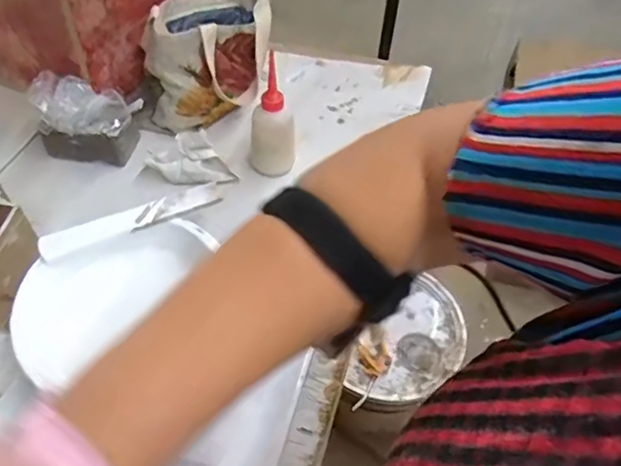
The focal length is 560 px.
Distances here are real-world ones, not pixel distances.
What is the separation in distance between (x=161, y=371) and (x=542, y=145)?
177 mm

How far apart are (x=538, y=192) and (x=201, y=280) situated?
5.55 inches

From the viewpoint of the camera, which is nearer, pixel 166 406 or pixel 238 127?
pixel 166 406

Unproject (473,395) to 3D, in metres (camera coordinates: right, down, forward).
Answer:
(0.066, 0.066, 0.232)

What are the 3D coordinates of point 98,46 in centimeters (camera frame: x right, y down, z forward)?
(-29.8, -26.2, 76.4)

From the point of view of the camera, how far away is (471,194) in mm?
239

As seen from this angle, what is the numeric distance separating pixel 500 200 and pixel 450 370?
86.7cm

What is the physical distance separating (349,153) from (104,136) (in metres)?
0.56

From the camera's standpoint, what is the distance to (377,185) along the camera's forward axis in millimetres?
269

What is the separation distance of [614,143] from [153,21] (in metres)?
0.70

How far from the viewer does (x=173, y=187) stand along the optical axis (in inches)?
30.33

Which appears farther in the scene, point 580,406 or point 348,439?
point 348,439

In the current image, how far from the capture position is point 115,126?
2.422 ft

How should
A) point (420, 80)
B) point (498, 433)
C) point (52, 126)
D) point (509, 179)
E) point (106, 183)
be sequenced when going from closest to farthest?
point (498, 433) < point (509, 179) < point (52, 126) < point (106, 183) < point (420, 80)

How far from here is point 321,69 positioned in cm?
94.8

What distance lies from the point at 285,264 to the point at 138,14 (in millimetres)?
694

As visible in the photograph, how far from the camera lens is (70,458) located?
0.21 meters

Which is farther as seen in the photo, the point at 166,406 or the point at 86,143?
the point at 86,143

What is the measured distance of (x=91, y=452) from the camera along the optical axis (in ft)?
0.72

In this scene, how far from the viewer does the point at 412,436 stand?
9.66 inches

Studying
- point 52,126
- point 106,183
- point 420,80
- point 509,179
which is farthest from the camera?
point 420,80

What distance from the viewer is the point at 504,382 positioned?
8.89 inches

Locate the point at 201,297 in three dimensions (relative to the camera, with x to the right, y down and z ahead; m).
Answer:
(-0.048, 0.029, 0.242)
